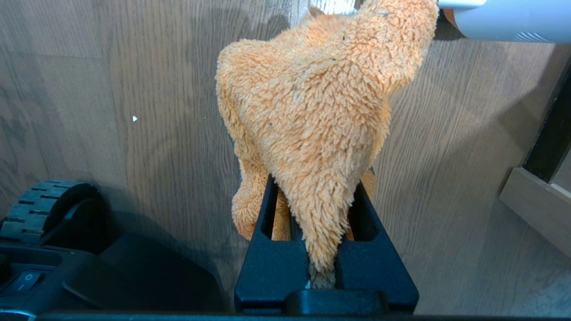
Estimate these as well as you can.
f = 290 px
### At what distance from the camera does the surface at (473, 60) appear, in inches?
Approx. 14.1 in.

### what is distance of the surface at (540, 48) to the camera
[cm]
Approx. 34.9 cm.

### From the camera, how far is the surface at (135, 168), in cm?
Approx. 44.5 cm.

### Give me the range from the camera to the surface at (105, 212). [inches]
Approx. 19.1 in.

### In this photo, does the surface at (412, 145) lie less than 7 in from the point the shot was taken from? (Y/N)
N.

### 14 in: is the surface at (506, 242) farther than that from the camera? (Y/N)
Y.

